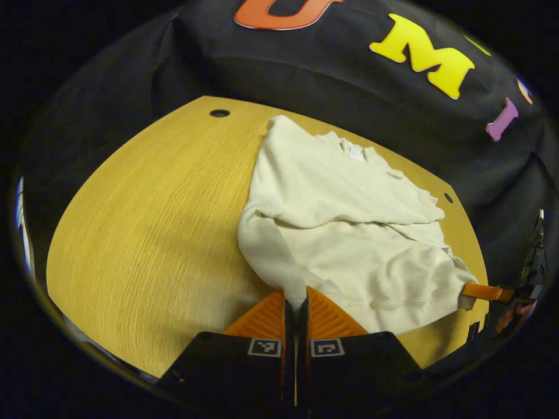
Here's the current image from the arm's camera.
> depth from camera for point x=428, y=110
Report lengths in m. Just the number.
0.350
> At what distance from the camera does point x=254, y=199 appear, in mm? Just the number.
221
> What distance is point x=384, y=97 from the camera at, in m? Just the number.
0.373
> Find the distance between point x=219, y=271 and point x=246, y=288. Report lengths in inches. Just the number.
1.3
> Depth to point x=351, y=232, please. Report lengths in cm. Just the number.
22.1
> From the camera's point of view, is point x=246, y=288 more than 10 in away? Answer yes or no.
no
